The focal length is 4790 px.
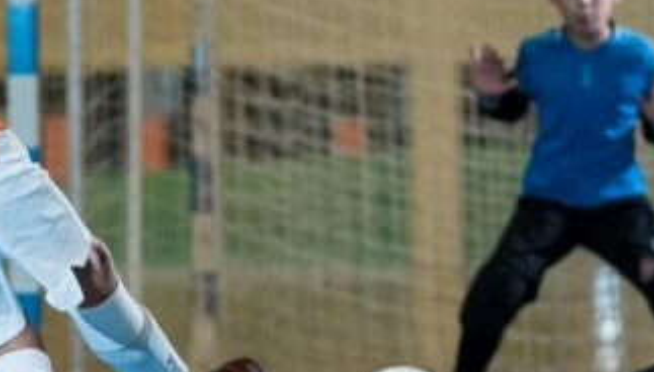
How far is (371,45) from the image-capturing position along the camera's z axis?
21832mm

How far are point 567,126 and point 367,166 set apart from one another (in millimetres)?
6051

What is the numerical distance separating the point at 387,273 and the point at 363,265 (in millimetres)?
595

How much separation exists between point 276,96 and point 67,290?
11.5m

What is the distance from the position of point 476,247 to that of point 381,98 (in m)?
0.88

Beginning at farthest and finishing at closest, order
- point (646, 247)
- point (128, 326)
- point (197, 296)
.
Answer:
point (197, 296), point (646, 247), point (128, 326)

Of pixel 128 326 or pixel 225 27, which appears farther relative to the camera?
pixel 225 27

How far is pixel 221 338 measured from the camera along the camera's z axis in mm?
20343

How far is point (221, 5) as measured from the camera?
68.1ft

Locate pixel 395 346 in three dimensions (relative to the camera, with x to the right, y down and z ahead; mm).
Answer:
(289, 675, 20079)

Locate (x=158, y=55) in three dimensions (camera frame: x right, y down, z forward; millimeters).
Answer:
(-796, -619, 22714)

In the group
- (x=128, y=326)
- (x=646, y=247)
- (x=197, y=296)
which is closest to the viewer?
(x=128, y=326)

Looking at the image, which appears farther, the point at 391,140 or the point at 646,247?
the point at 391,140

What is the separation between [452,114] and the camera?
2040cm

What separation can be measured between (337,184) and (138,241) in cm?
278

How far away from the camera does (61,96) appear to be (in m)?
28.6

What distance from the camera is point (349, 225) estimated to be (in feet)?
71.0

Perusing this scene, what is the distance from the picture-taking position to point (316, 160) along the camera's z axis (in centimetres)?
2136

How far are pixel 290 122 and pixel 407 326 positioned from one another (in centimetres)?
106

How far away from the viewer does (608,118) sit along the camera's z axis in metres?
15.3

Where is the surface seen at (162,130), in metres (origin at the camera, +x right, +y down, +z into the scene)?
(-0.82, -0.28, 23.89)

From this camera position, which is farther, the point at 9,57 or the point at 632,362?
the point at 632,362

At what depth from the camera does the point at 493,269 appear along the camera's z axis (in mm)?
15491
